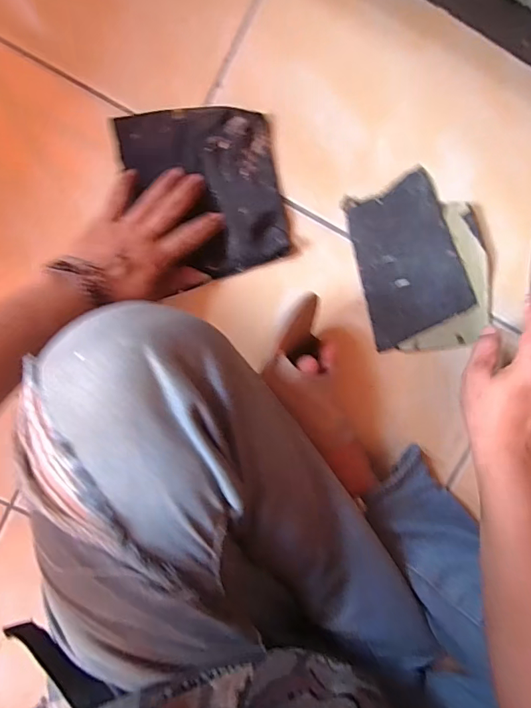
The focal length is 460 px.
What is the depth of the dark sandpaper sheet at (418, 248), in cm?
45.0
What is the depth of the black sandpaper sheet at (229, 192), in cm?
42.6
